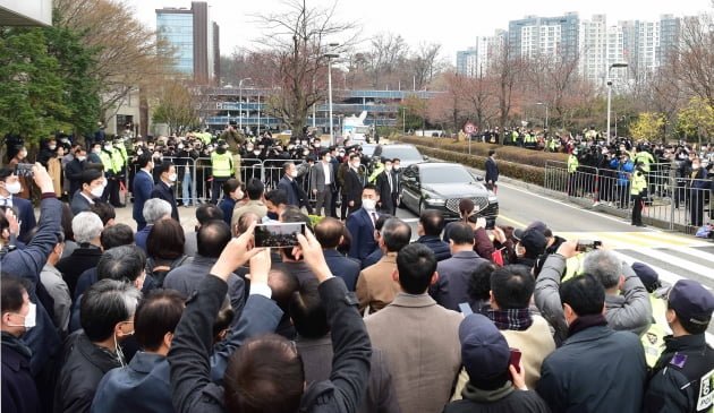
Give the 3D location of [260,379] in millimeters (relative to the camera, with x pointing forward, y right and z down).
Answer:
(2533, -342, 611)

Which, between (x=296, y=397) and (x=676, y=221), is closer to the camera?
(x=296, y=397)

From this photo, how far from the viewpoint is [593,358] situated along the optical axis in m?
3.78

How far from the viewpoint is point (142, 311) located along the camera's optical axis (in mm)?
3502

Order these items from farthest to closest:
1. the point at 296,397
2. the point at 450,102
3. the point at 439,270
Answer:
the point at 450,102 > the point at 439,270 > the point at 296,397

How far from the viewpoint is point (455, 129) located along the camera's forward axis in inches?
2361

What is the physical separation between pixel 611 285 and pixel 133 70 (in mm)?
32000

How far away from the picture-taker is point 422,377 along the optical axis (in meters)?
3.92

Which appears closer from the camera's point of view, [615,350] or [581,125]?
[615,350]

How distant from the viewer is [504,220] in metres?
19.9

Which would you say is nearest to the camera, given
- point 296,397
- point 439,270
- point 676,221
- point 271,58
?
point 296,397

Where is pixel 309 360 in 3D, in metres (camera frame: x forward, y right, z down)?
(3.38, -0.22, 0.72)

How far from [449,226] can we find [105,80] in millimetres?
31408

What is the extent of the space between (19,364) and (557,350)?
2.85m

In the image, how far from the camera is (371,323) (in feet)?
13.3

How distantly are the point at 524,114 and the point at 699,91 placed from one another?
3851 cm

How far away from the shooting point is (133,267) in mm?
4867

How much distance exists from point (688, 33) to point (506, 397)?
28.7 meters

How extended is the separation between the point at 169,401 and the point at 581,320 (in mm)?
2216

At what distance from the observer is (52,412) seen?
4.12 m

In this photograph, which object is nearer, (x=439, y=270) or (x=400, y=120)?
(x=439, y=270)

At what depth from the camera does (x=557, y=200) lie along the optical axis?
24.7 m

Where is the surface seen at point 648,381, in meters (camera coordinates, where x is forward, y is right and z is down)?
(3.89, 1.58, 0.95)
